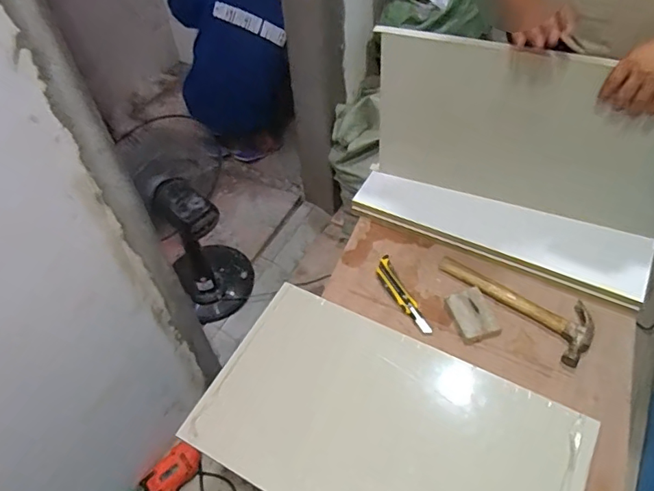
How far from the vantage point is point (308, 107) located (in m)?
1.529

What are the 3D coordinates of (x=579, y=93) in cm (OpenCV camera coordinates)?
(45.2, -27.1, 90.4)

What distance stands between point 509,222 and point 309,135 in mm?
764

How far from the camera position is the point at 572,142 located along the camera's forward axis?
3.351 feet

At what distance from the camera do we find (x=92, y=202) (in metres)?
0.834

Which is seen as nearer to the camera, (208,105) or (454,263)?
(454,263)

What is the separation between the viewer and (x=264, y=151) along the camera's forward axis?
196.5 centimetres

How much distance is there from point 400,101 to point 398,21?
47.5cm

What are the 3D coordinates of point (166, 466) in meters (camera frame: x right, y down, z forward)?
(-0.410, 0.566, 1.295)

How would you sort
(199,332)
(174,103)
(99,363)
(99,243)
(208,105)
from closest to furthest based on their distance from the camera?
(99,243) → (99,363) → (199,332) → (208,105) → (174,103)

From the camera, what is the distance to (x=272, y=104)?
183.6cm

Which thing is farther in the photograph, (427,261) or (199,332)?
(199,332)

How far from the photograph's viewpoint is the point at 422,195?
3.854 feet

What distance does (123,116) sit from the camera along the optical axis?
2242 millimetres

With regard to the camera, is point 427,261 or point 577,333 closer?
point 577,333

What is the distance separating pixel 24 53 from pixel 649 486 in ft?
4.865

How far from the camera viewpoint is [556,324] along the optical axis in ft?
3.192

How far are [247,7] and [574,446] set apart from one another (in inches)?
55.44

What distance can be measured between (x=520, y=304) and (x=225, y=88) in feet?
3.938

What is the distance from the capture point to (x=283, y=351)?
100.7cm

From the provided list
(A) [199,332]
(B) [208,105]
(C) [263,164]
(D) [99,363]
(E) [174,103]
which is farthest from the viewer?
(E) [174,103]

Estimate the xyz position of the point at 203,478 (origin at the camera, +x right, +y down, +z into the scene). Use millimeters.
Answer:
(-323, 612, 1329)

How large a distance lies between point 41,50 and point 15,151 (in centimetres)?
14.5
